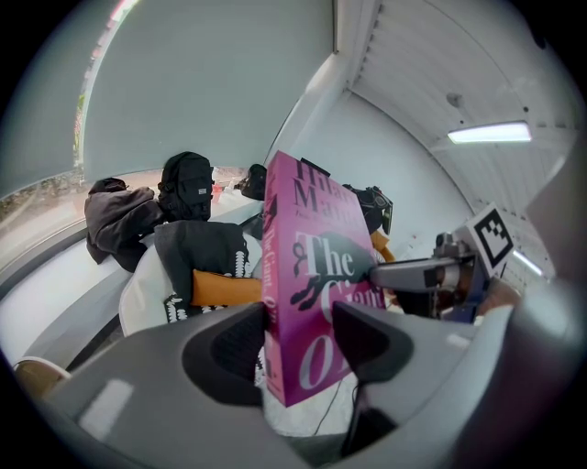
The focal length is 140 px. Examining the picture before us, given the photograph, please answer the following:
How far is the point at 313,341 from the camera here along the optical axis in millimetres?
85

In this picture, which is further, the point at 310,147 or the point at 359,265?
the point at 310,147

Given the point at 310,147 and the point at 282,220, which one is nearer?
the point at 282,220

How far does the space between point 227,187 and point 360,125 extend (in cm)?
261.3

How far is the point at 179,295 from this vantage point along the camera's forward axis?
0.456 meters

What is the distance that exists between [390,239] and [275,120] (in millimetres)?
3105

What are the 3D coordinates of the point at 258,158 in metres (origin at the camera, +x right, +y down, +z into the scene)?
(-0.460, -0.904, 1.503)

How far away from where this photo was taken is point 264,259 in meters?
0.103

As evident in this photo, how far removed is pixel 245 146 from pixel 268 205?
135.4 cm

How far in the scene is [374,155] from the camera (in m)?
2.235

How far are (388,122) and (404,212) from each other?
1.883m

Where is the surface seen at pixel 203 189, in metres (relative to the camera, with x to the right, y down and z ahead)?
(-0.591, -0.286, 0.754)

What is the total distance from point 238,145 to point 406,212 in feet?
10.595

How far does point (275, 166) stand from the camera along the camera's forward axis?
12.6 cm

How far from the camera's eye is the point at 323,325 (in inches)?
3.68

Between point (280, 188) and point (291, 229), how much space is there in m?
0.039

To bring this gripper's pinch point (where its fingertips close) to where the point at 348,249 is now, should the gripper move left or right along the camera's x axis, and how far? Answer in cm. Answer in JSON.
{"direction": "right", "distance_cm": 4.3}

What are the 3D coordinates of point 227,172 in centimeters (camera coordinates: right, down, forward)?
(-66.7, -60.0, 119.7)

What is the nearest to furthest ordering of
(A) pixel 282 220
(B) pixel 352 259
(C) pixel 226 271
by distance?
(A) pixel 282 220 → (B) pixel 352 259 → (C) pixel 226 271

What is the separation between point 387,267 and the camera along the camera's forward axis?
5.29 inches

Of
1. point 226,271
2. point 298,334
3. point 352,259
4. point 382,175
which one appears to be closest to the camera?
point 298,334

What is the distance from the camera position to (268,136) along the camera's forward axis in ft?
4.450

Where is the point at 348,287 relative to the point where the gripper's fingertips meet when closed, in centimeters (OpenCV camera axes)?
(3.8, -0.6, 0.4)

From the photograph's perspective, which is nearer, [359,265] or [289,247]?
[289,247]

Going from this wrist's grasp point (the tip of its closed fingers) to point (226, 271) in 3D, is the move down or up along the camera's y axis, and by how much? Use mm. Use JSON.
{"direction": "down", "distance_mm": 148}

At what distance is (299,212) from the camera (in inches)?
4.53

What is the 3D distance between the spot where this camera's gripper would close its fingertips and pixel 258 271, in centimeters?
76.5
